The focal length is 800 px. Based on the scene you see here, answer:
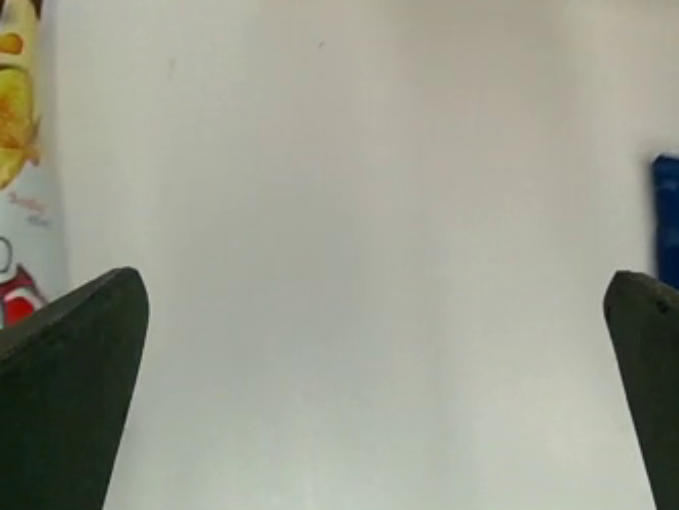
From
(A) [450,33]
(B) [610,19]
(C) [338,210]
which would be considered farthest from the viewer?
(B) [610,19]

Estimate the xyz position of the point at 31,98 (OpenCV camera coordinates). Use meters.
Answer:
(-0.164, -0.084, 0.428)

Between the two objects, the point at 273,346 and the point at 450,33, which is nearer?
the point at 273,346

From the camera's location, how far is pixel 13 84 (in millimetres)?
417

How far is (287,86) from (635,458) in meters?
0.34

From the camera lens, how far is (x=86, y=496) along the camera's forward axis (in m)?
0.12

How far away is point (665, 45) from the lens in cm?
62.5

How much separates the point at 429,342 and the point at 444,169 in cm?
12.0

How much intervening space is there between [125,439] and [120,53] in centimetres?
23.4

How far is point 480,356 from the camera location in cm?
51.3

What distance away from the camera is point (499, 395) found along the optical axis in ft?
1.67

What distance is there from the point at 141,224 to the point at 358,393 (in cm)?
16.4

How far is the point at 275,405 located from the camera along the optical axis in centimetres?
47.1

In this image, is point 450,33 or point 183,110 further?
point 450,33

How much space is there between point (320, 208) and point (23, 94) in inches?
7.30

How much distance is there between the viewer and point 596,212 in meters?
0.56

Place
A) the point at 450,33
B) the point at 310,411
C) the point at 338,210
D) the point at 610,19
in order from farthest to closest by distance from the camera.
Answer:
the point at 610,19 > the point at 450,33 > the point at 338,210 > the point at 310,411

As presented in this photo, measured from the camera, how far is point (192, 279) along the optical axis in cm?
47.6

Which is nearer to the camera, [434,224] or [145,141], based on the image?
[145,141]

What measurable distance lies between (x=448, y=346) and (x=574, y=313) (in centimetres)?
9.8

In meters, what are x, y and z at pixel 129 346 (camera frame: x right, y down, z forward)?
(-0.037, 0.016, 0.143)

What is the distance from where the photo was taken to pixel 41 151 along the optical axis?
0.44m

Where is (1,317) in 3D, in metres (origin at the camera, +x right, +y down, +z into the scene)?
(-0.157, 0.029, 0.382)
